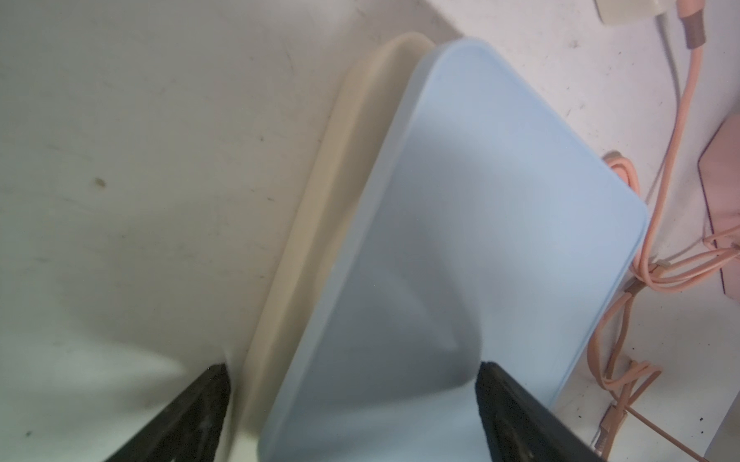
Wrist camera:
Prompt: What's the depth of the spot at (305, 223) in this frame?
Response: It's roughly 3.3 inches from the lens.

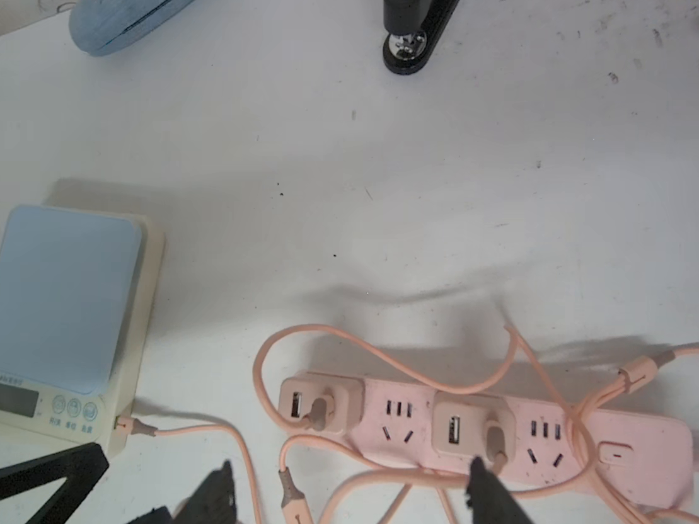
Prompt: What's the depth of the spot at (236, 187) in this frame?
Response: It's roughly 13.6 inches from the lens.

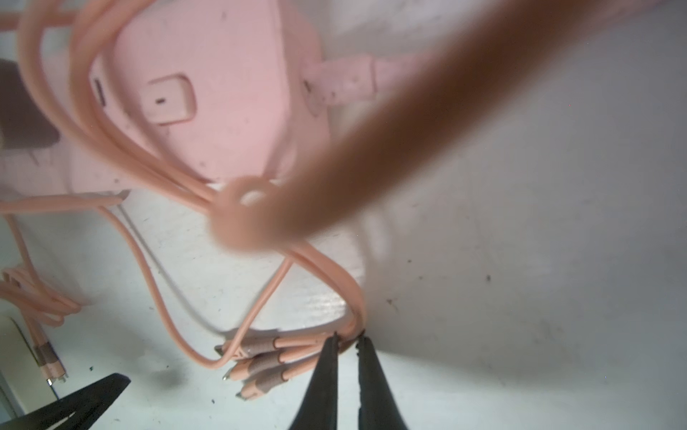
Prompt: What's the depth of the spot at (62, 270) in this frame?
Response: It's roughly 6.8 inches from the lens.

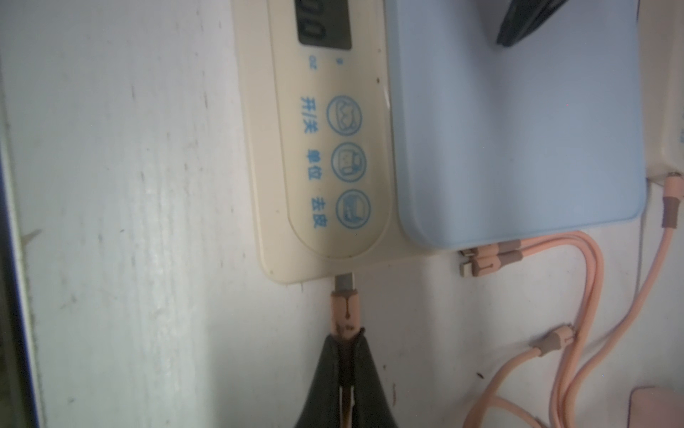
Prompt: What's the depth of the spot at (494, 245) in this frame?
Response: It's roughly 4.8 inches from the lens.

